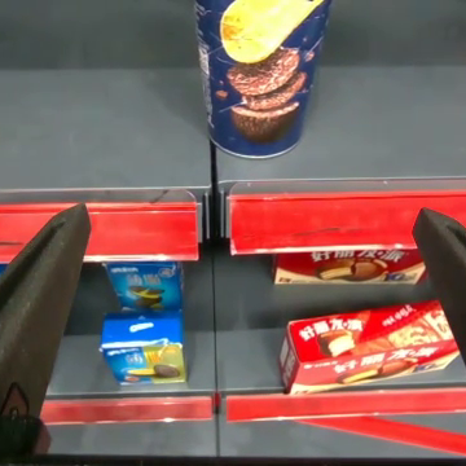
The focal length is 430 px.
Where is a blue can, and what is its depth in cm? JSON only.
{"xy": [259, 34], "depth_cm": 21.6}
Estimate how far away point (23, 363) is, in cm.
8.1
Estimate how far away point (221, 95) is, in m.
0.248
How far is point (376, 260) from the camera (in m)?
0.625
